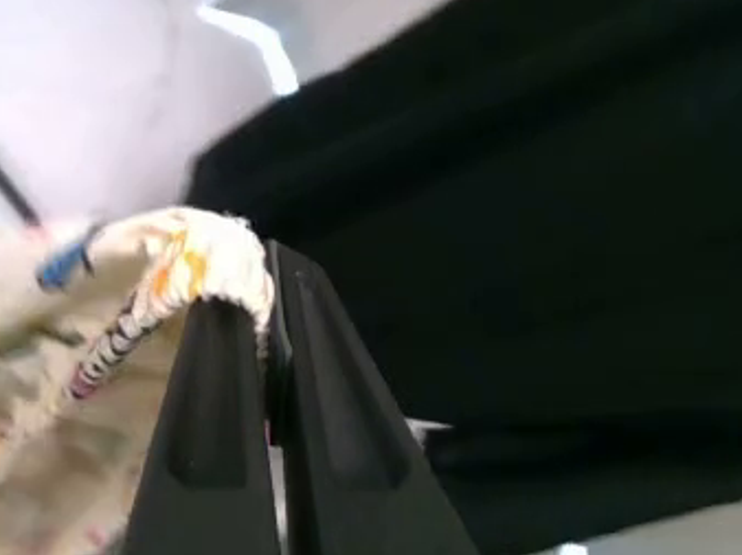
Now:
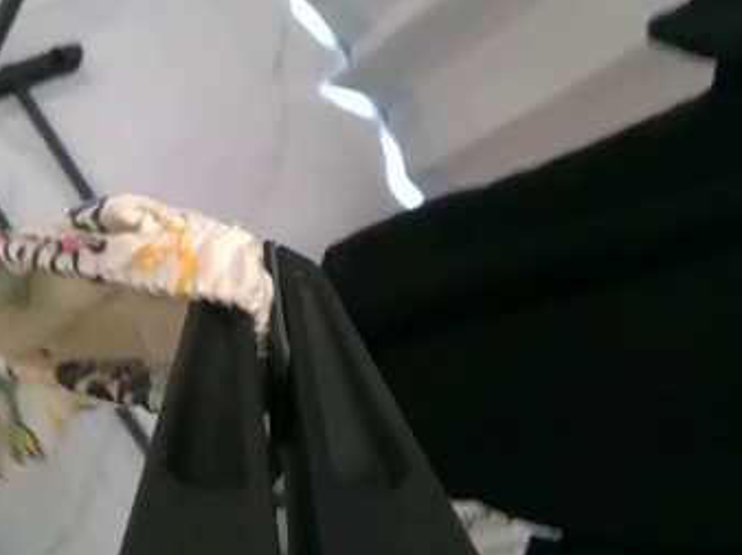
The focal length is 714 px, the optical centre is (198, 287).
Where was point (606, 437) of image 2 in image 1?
[458, 313]
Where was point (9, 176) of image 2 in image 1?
out of view
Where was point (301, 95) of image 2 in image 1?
[188, 17]
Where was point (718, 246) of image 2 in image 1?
[554, 107]
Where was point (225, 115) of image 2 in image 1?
[106, 40]
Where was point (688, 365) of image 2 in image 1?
[529, 230]
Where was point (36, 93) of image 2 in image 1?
out of view
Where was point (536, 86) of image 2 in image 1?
out of view
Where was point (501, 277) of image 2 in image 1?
[361, 168]
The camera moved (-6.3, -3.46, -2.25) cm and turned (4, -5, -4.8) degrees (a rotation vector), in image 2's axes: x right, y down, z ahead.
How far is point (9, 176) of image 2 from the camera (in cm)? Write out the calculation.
In image 1: out of view, so can't triangulate
Depth by eye ~ 103.0 cm
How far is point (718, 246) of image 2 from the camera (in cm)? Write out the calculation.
In image 1: (554, 107)
Lens distortion: too large to triangulate
Depth by eye ~ 43.9 cm
